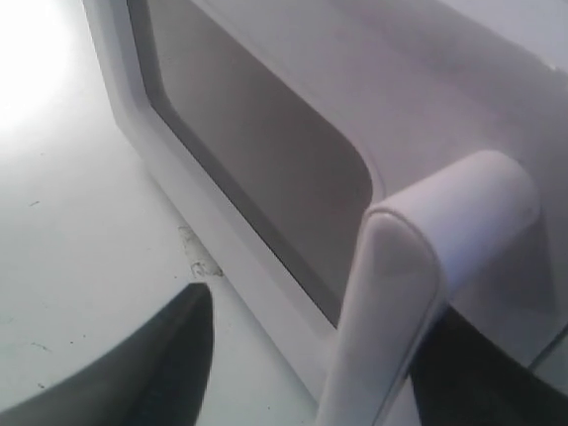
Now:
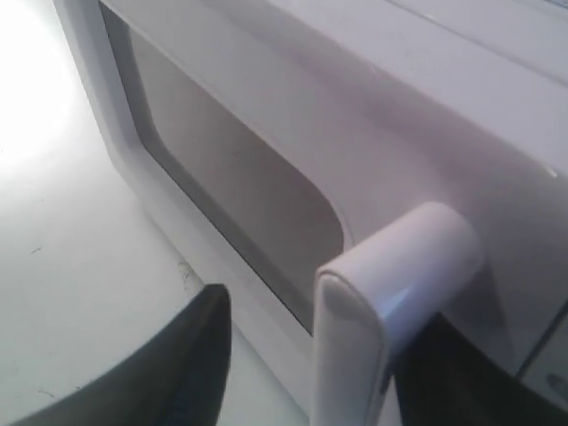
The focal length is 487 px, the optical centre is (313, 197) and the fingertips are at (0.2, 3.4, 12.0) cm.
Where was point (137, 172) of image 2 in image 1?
[143, 132]
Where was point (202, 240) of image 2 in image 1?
[207, 201]
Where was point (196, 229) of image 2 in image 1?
[201, 189]
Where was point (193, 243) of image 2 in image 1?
[197, 204]
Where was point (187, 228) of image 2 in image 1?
[192, 188]
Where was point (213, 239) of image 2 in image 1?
[218, 200]
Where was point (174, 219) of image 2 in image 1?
[179, 179]
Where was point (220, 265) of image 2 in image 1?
[225, 229]
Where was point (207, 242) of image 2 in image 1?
[212, 203]
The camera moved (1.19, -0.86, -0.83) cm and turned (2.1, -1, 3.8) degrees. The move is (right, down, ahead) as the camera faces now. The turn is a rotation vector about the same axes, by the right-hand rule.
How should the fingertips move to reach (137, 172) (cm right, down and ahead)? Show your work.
Match in image 1: (143, 132)
Lens distortion: small
Without the rotation = (143, 132) rotated by (-2.1, 1, -3.8) degrees = (150, 161)
Disparity in x = 150 - 137 = 13 px
Pixels from centre = 150 - 313 = -163 px
Depth = (focal length · move right - pixels from centre · move ahead) / disparity = (487 · 1.19 - (-163) · (-0.83)) / 13 = (579.53 - 135.29) / 13 = 444.24 / 13 = 34.2 cm
Right of the camera = (x - centre x) · depth / focal length = (137 - 313) · 34.2 / 487 = -12.4 cm
Down from the camera = (y - centre y) · depth / focal length = (172 - 197) · 34.2 / 487 = -1.8 cm
From the fingertips = (right, down, depth) - fingertips = (-12.4, -1.8, 34.2) - (0.2, 3.4, 12.0) = (-12.6, -5.2, 22.2) cm
If I closed now, would that point be between the fingertips? no
